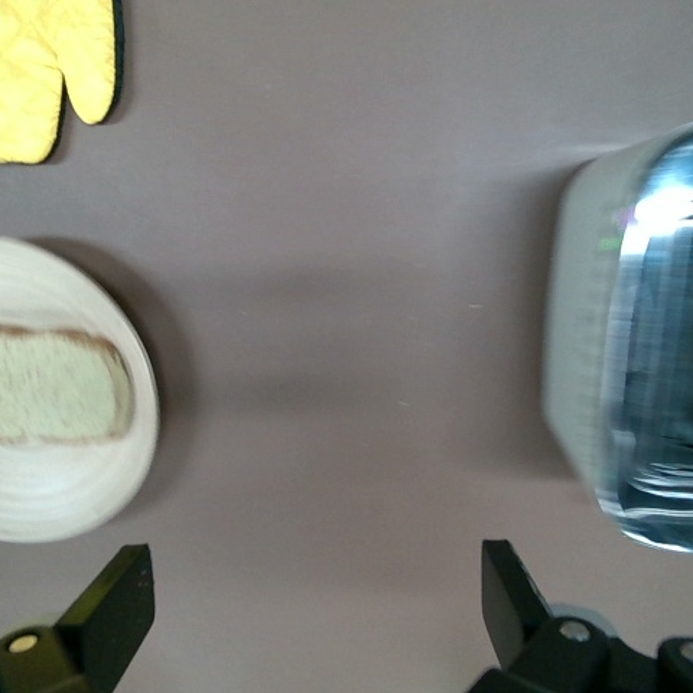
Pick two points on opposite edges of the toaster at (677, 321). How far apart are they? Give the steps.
True size: about 24.1 cm
Edge pixels: (677, 129), (677, 552)
Size in pixels = 552 - 129 = 423 px
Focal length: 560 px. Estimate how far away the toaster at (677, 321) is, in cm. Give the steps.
Depth = focal length * true size / size in pixels = 560 * 24.1 / 423 = 31.9 cm
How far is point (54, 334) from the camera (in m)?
0.517
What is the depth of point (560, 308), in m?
0.445
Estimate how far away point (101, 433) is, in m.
0.537
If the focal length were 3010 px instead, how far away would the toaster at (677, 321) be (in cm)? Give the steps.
Depth = focal length * true size / size in pixels = 3010 * 24.1 / 423 = 171.5 cm
